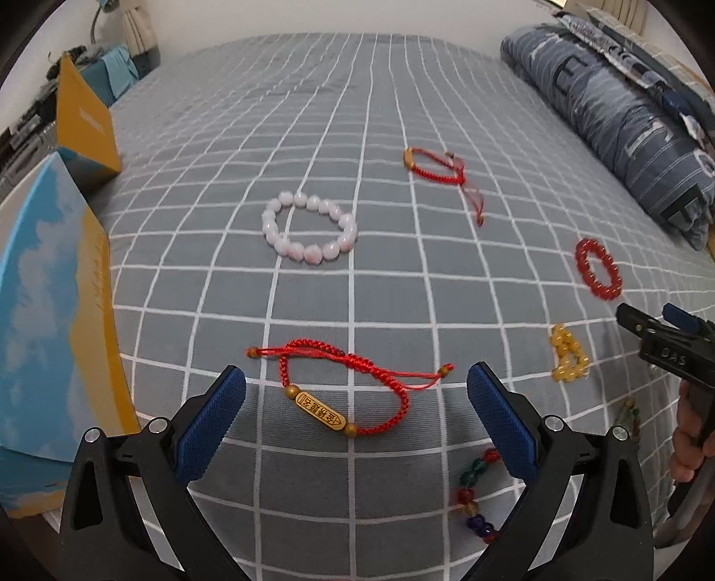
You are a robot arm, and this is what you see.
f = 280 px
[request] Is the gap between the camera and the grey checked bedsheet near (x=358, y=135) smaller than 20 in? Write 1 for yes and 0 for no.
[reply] 1
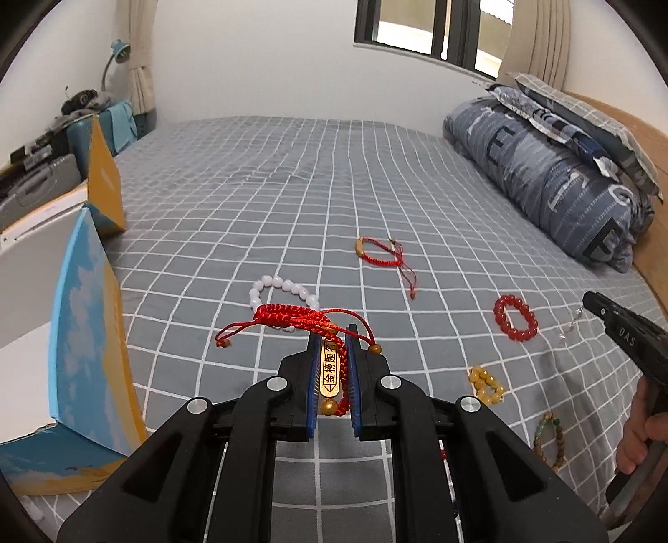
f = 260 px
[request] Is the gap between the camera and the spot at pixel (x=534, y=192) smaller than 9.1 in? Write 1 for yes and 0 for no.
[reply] 0
